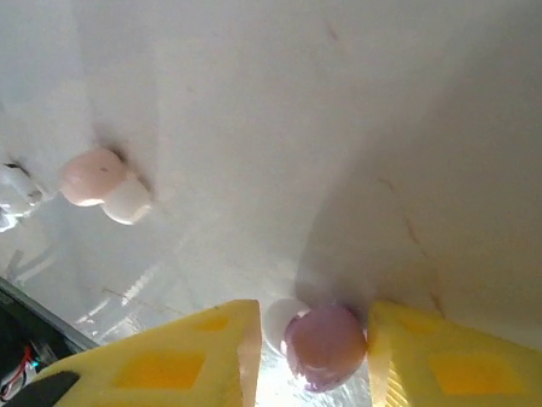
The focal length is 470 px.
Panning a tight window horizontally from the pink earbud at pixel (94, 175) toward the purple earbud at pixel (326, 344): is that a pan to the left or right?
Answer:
right
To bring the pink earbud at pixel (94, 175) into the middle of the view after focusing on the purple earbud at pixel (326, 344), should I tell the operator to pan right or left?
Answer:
left
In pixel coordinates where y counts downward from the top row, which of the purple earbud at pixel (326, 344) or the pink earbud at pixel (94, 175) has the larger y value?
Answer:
the purple earbud
